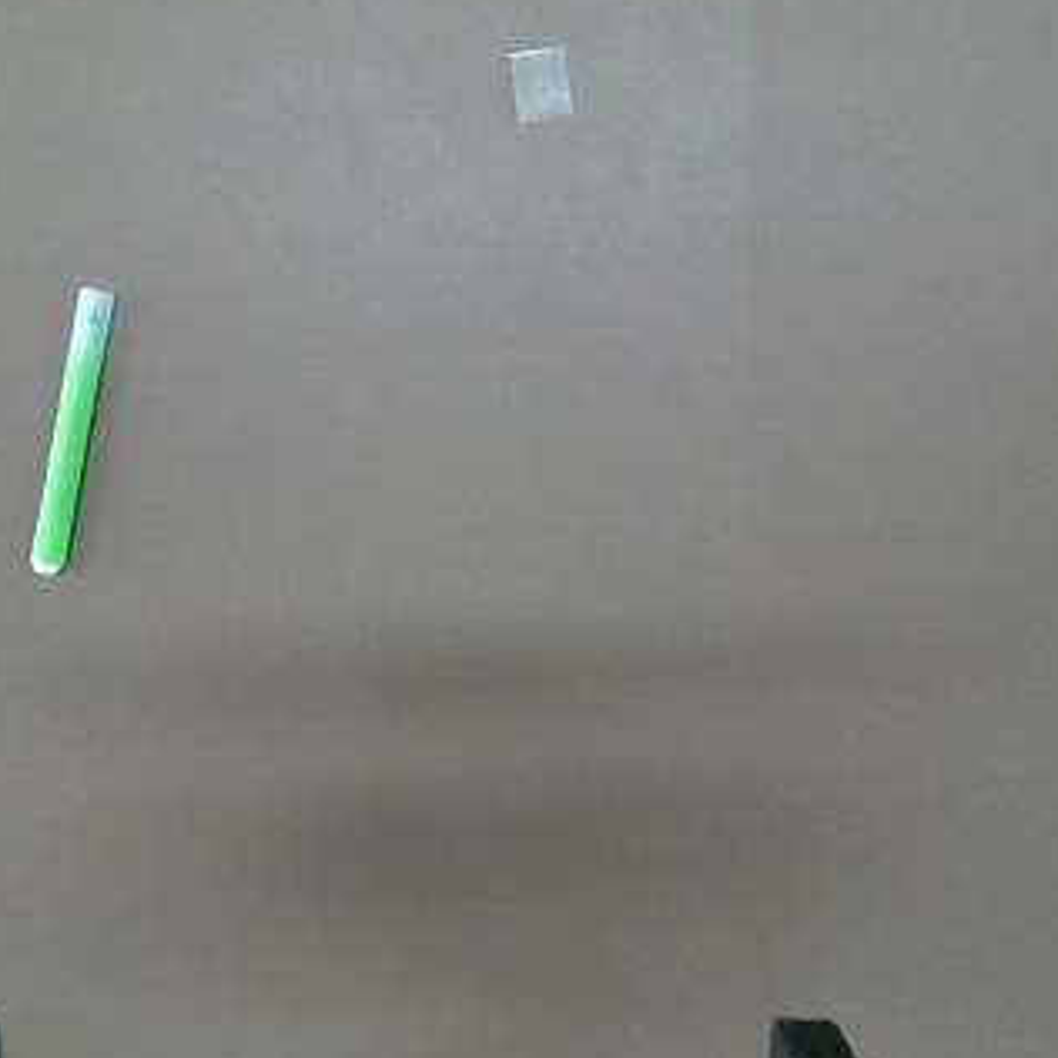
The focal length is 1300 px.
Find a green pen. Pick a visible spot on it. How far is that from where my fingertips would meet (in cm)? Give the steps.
Where the fingertips would meet: pixel (391, 1047), depth ≈ 16.4 cm
Green pen: pixel (95, 306), depth ≈ 57.7 cm
Ahead = object depth - fingertip depth = 57.7 - 16.4 = 41.3 cm
Right of the fingertips ≈ -15.8 cm
Down from the fingertips ≈ -17.4 cm
Straight-line distance = sqrt(ahead^2 + right^2 + down^2) = sqrt(41.3^2 + (-15.8)^2 + (-17.4)^2) = 47.5 cm
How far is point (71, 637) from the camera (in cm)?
60.7
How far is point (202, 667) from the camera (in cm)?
60.7
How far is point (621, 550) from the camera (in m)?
0.590
